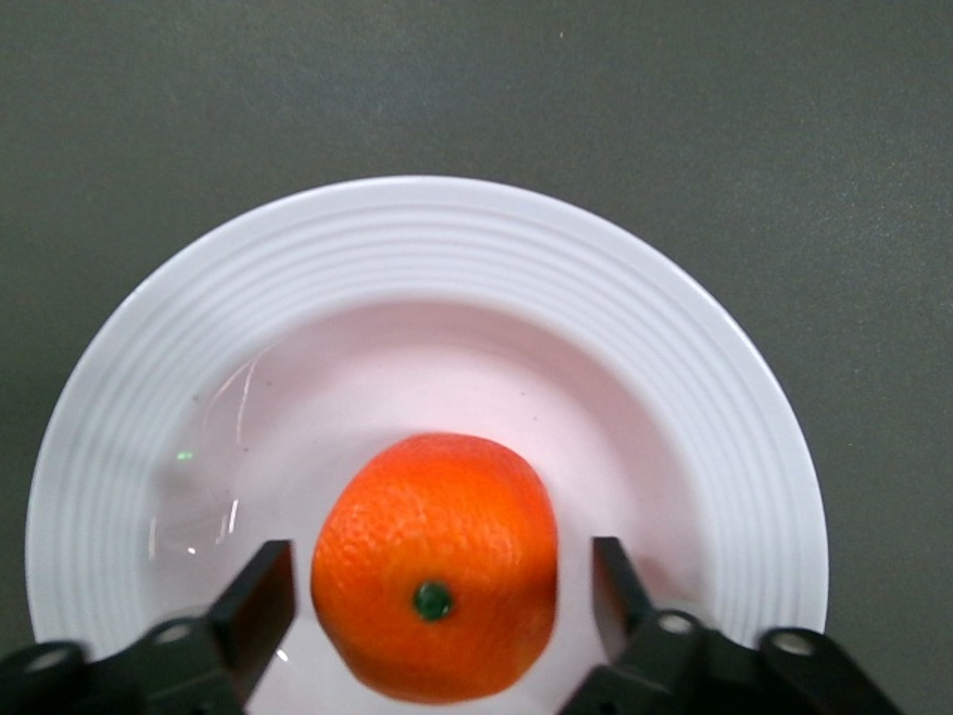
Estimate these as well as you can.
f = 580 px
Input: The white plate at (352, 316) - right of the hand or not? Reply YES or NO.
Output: NO.
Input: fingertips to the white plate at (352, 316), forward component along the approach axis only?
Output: 0.2 inches.
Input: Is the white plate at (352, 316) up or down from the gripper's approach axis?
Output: Up.
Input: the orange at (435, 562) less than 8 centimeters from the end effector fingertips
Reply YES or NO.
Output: YES.
